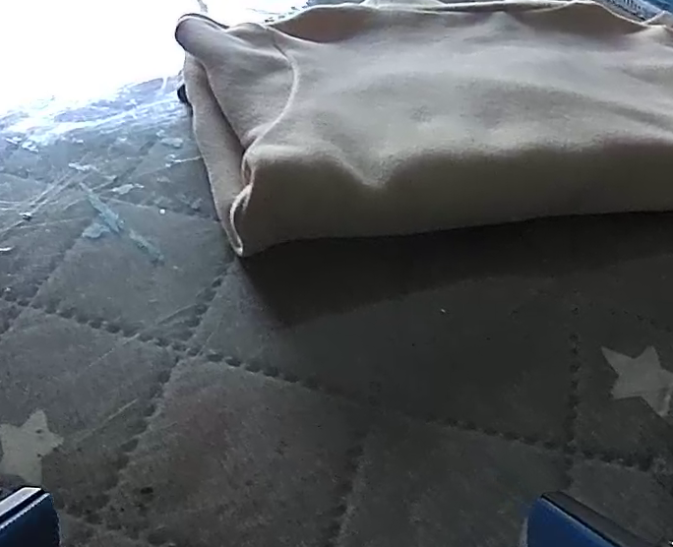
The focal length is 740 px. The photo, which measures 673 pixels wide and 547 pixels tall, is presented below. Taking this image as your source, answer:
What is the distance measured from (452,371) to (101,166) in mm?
145

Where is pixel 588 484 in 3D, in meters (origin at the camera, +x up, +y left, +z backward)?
(-0.052, -0.064, -0.171)

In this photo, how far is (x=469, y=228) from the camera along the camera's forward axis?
0.244m

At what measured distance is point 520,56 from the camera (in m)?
0.297

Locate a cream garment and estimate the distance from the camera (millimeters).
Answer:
[488, 110], 253 millimeters

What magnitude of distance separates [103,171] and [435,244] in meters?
0.119

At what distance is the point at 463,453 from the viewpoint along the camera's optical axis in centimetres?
17.6

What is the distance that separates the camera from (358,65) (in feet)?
0.934

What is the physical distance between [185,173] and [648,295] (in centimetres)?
16.4

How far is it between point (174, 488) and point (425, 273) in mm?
104

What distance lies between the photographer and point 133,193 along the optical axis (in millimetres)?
242

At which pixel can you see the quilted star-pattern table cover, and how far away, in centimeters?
(114,376), 18.4 centimeters

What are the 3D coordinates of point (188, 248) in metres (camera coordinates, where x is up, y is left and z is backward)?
(0.008, 0.046, -0.224)

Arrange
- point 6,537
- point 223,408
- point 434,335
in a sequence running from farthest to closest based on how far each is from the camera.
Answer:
point 434,335 → point 223,408 → point 6,537

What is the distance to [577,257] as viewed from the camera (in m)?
0.238

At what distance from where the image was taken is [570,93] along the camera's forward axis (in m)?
0.266

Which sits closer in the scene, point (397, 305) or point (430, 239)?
point (397, 305)

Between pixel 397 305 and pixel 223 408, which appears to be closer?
pixel 223 408

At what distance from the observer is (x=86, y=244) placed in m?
0.222
